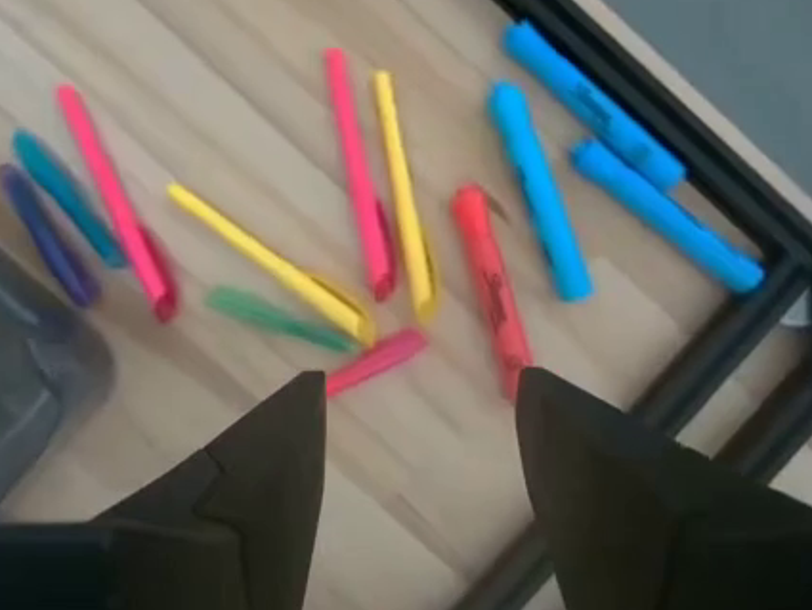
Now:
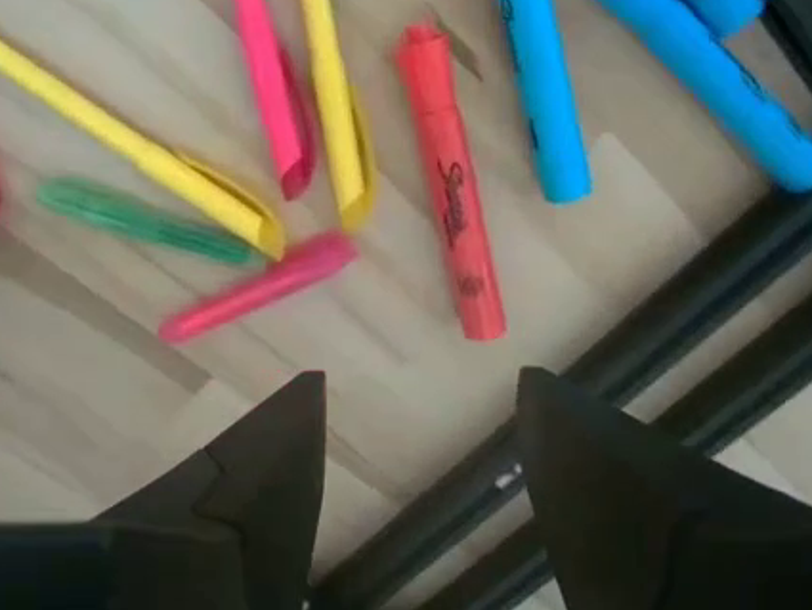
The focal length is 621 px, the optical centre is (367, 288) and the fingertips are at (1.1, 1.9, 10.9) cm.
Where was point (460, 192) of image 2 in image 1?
[500, 293]
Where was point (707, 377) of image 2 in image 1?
[716, 453]
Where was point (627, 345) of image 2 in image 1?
[643, 414]
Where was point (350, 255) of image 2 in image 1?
[422, 343]
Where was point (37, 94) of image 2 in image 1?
[215, 231]
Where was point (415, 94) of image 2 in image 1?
[464, 228]
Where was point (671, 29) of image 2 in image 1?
[627, 184]
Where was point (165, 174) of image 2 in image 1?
[294, 284]
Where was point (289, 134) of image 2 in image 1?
[380, 256]
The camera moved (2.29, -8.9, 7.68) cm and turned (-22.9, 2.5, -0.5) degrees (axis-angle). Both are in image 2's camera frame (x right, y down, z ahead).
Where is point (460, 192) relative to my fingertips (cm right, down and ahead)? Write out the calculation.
Match in image 1: (500, 293)
Lens distortion: small
With the camera's turn undone = (500, 293) rotated by (22.9, -2.5, 0.5) degrees = (482, 34)
Shift in y = 34 − 192 = -158 px
Pixels from centre = 34 − 288 = -254 px
Depth = (focal length × move down − pixels from centre × move ahead) ÷ shift = (621 × (-8.9) − (-254) × 7.68) ÷ (-158) = (-5526.9 − (-1950.72)) ÷ (-158) = -3576.18 ÷ (-158) = 22.6 cm
Right of the camera = (x − centre x) × depth ÷ focal length = (460 − 367) × 22.6 ÷ 621 = 3.4 cm
Down from the camera = (y − centre y) × depth ÷ focal length = (192 − 288) × 22.6 ÷ 621 = -3.5 cm
From the fingertips = (right, down, depth) − fingertips = (3.4, -3.5, 22.6) − (1.1, 1.9, 10.9) = (2.3, -5.4, 11.7) cm
Between the fingers? no
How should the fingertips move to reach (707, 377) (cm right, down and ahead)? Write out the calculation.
Match in image 1: (716, 453)
Lens distortion: small
With the camera's turn undone = (716, 453) rotated by (22.9, -2.5, 0.5) degrees = (673, 202)
Shift in y = 202 − 377 = -175 px
Pixels from centre = 202 − 288 = -86 px
Depth = (focal length × move down − pixels from centre × move ahead) ÷ shift = (621 × (-8.9) − (-86) × 7.68) ÷ (-175) = (-5526.9 − (-660.48)) ÷ (-175) = -4866.42 ÷ (-175) = 27.8 cm
Right of the camera ≈ 15.4 cm
Down from the camera ≈ 4.0 cm
From the fingertips = (right, down, depth) − fingertips = (15.4, 4.0, 27.8) − (1.1, 1.9, 10.9) = (14.3, 2.1, 16.9) cm
Between the fingers? no
